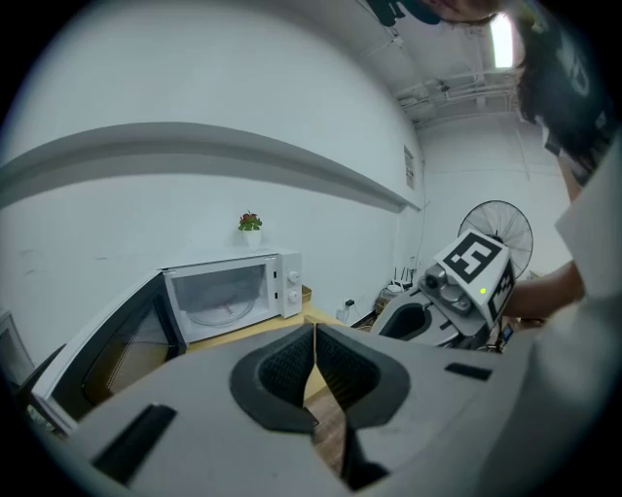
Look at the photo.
From the camera, how far is pixel column 398, row 200?
Answer:
170.2 cm
From the camera's viewpoint, is pixel column 355, row 279 closer in than the white microwave near column 233, row 291?
Answer:
no
depth from camera for pixel column 350, row 331
Answer:
9.4 cm
Which object lies further away from the lens, pixel column 368, row 133 or pixel column 388, row 228?
Answer:
pixel column 388, row 228
Which one is farther, camera-wise: pixel column 368, row 322 or pixel column 403, row 306?
Answer:
pixel column 368, row 322
In the actual world, the white microwave near column 233, row 291 is how far from pixel column 368, row 133?
Answer:
152.7 cm
Kindly provide the distance between pixel column 388, row 228 and pixel column 368, row 322.
Answer:
120.6 cm
